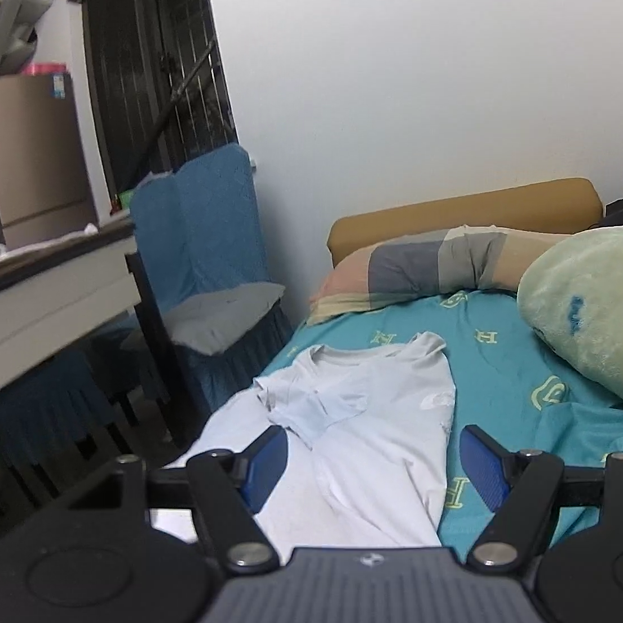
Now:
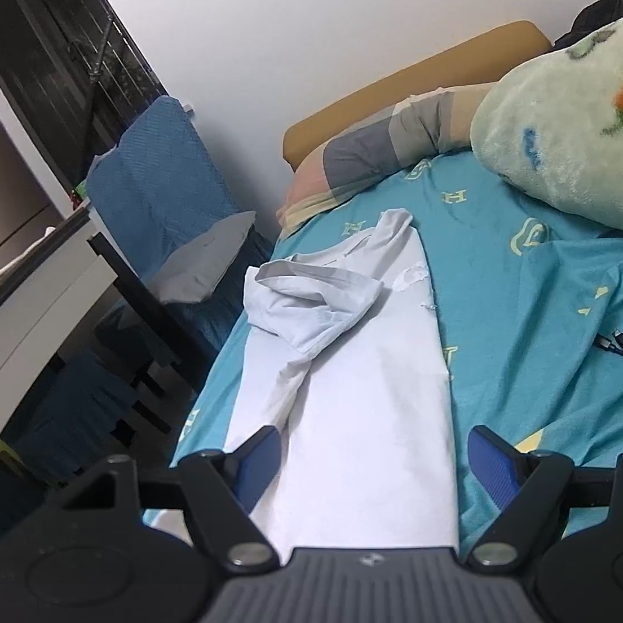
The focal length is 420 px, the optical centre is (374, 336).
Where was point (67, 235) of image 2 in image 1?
[108, 241]
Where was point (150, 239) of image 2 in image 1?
[175, 273]
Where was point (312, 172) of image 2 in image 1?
[355, 271]
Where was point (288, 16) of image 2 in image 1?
[374, 110]
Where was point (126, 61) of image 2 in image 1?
[208, 93]
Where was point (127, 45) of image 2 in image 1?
[212, 78]
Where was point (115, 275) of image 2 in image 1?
[139, 299]
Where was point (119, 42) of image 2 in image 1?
[208, 72]
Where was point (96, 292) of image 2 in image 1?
[116, 307]
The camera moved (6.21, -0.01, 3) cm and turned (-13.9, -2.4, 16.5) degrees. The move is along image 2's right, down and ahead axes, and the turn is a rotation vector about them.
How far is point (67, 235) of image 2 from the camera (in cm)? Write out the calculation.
In image 1: (108, 241)
Lens distortion: too large to triangulate
Depth by eye: about 80.0 cm
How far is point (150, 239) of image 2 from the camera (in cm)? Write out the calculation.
In image 1: (175, 273)
Lens distortion: too large to triangulate
Depth by eye: about 152.6 cm
